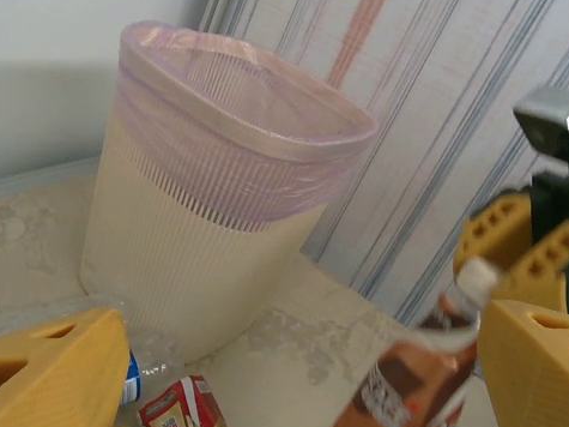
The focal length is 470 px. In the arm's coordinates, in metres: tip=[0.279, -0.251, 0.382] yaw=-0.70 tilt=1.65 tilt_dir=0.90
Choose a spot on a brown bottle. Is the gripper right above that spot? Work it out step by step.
Brown bottle: at (406, 380)
Going straight down, the gripper lands: below the picture
Offset right in the picture ≈ 0.115 m
Offset up in the picture ≈ 0.127 m
Picture right, in the arm's axes = (cos(yaw), sin(yaw)) = (cos(-0.70), sin(-0.70)) = (0.765, -0.644)
Picture up, in the arm's axes = (-sin(yaw), cos(yaw)) = (0.644, 0.765)
Move = offset right * picture right + offset up * picture up = 0.115 * (0.765, -0.644) + 0.127 * (0.644, 0.765) = (0.170, 0.023) m
New position = tip + move = (0.279, -0.251) + (0.170, 0.023) = (0.449, -0.228) m
Distance to move = sqrt(0.170^2 + 0.023^2) = 0.172 m
Lined up (within 0.02 m)? 0.172 >= 0.02, so no
